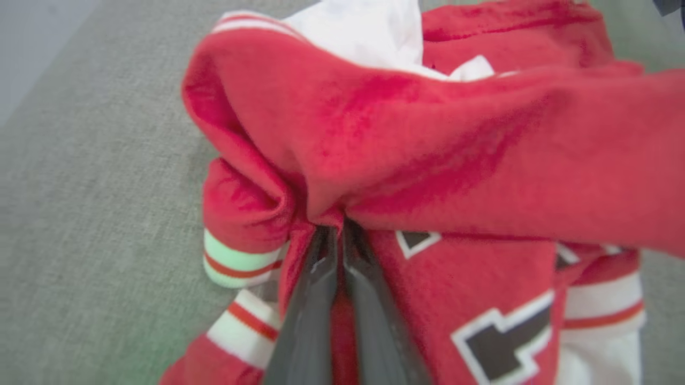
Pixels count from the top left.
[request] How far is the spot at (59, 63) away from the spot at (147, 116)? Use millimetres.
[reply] Roughly 93 millimetres
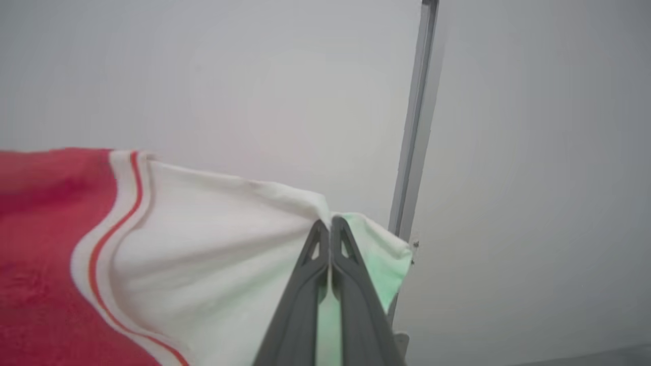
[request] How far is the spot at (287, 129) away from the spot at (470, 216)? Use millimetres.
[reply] Roughly 336 millimetres
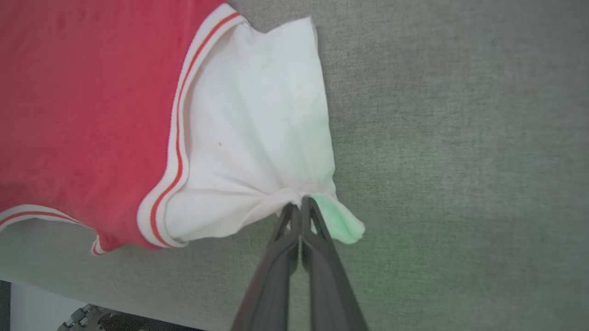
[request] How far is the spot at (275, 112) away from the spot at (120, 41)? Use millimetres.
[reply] Roughly 136 millimetres
